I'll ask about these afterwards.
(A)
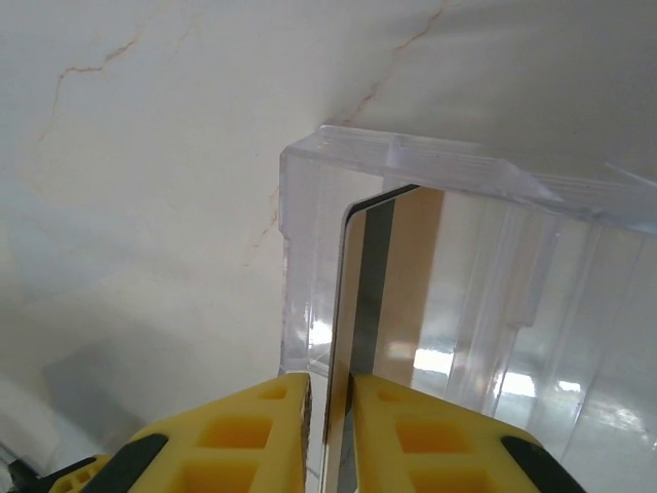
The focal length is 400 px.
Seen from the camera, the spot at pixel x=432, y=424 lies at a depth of 7.1 centimeters.
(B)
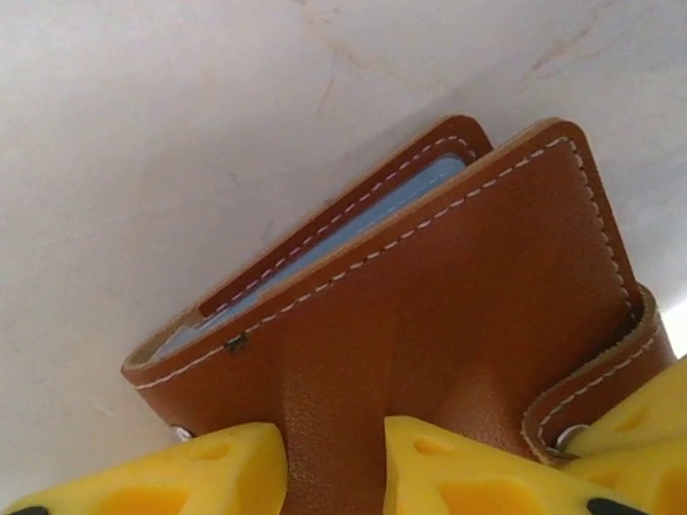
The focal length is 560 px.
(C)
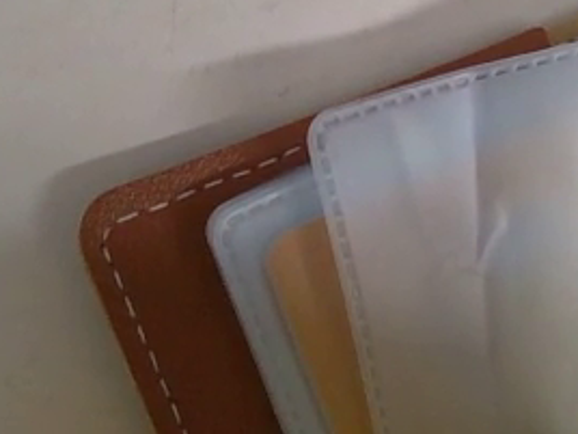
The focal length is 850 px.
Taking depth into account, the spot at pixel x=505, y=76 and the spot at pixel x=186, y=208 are 3.6 centimeters apart.
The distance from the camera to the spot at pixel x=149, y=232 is 8.5 centimeters.
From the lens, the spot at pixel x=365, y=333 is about 8.8 centimeters away.
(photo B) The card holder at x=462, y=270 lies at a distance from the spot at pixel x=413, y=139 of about 2.5 centimeters.
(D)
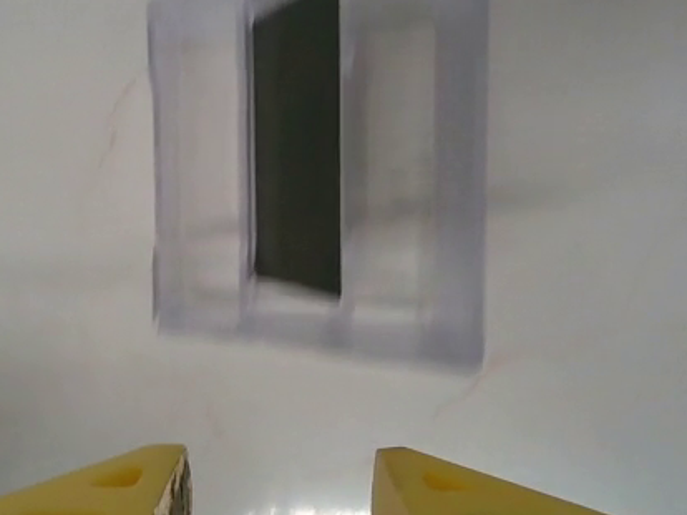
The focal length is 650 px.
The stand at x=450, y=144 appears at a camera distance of 21.7 centimeters.
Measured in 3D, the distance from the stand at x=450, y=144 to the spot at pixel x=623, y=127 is 5.1 centimeters.
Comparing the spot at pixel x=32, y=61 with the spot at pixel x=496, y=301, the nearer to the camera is the spot at pixel x=496, y=301.
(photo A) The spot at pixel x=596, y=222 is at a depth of 11.3 centimeters.
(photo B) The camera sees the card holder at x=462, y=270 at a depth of 8.8 centimeters.
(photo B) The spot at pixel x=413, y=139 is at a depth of 9.7 centimeters.
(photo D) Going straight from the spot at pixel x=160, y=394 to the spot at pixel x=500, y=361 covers 13.0 centimeters.
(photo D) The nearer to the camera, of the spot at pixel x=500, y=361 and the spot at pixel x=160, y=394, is the spot at pixel x=500, y=361.
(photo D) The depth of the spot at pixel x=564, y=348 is 21.4 centimeters.
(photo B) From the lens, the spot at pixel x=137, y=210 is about 8.7 centimeters away.
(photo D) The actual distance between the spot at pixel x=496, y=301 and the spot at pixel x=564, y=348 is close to 2.5 centimeters.
